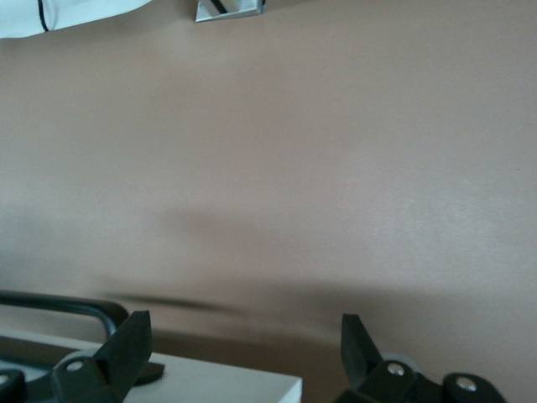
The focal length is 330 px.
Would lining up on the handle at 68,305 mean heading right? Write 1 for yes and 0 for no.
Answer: 0
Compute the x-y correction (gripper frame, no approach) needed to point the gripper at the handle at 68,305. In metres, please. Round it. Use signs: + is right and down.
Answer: [-0.15, 0.04]
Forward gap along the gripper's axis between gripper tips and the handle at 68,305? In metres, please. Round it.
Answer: 0.10
